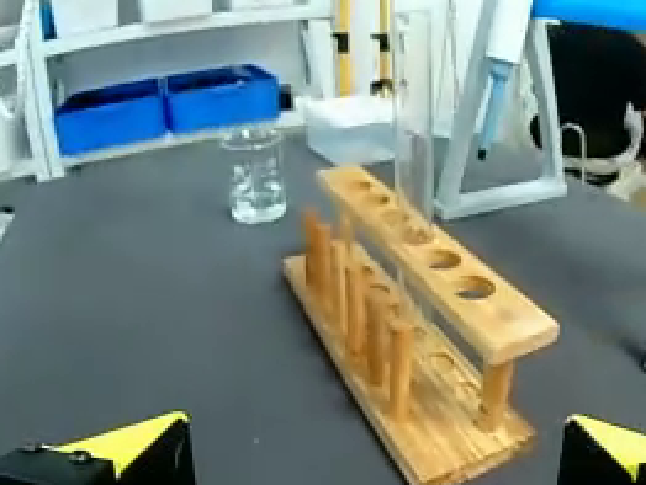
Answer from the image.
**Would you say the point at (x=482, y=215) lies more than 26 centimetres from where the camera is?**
yes

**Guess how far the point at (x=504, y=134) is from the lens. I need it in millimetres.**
2918 millimetres

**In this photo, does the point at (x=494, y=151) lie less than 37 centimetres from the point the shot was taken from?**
no

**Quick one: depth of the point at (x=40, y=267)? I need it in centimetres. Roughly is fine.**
47 centimetres

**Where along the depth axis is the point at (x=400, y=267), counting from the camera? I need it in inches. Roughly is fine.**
11 inches

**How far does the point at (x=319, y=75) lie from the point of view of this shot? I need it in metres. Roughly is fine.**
2.39 metres

